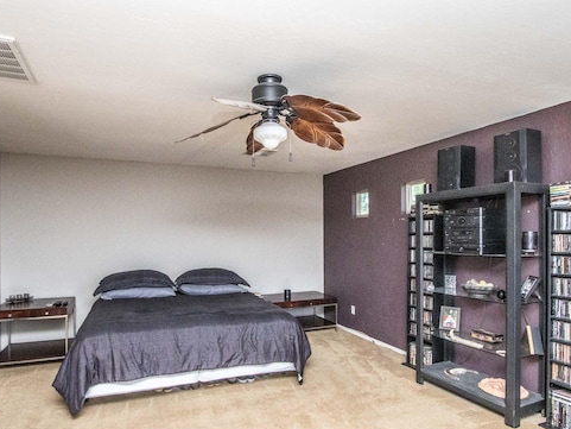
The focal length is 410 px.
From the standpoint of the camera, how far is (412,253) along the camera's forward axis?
4317mm

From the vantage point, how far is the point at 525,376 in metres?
3.27

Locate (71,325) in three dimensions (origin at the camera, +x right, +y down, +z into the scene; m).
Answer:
(-2.58, 1.34, 4.97)

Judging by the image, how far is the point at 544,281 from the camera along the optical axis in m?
3.01

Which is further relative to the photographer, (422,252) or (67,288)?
(67,288)

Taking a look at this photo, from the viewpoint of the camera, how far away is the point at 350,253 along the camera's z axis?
567cm

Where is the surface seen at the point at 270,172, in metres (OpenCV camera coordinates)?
(-0.23, -0.61, 6.08)

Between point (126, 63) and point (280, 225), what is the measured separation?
13.2 feet

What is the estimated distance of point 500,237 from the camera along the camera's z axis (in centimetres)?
334

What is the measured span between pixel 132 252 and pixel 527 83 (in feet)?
15.0

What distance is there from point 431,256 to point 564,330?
1.33m

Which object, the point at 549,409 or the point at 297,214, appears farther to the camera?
the point at 297,214

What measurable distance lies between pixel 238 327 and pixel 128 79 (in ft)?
7.02

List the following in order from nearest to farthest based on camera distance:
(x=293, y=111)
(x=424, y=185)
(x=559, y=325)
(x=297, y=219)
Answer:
(x=293, y=111) → (x=559, y=325) → (x=424, y=185) → (x=297, y=219)

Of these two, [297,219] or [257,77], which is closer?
[257,77]

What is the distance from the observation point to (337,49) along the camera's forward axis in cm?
214

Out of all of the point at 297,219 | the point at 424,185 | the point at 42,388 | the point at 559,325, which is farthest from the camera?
the point at 297,219

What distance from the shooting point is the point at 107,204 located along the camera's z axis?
5.20 meters

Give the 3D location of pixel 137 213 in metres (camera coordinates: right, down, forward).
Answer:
(-1.91, -0.01, 5.33)

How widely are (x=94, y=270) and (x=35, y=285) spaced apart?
65cm

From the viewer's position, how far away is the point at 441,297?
387 cm

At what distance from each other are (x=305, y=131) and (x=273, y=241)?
12.0ft

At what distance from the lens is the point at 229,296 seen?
4774 millimetres
